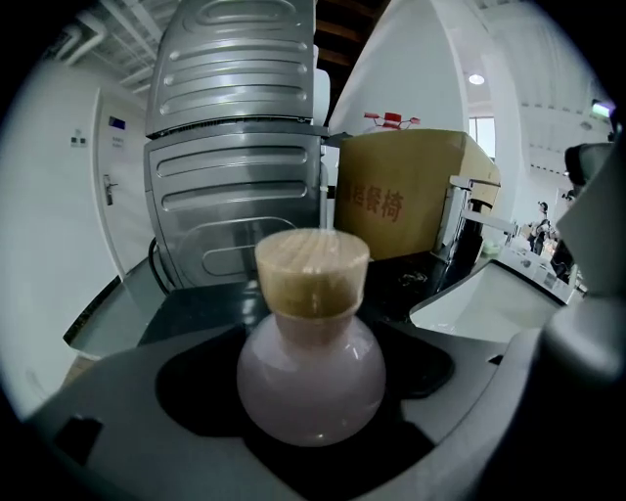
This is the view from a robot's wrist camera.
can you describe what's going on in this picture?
it's a fisheye view of an indoor space with white walls, a door on the left and exposed pipes near the ceiling. a round bottle with a wooden-looking top sits right in front of the camera. behind it are a big ribbed silver metal panel and a brown carton with red chinese characters.
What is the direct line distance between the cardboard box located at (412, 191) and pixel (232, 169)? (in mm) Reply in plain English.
The distance is about 470 mm.
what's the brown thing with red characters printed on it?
a cardboard box
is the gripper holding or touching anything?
it looks like the round bottle with the wooden-looking top is right at the gripper, but it's hard to tell if it's actually being gripped.
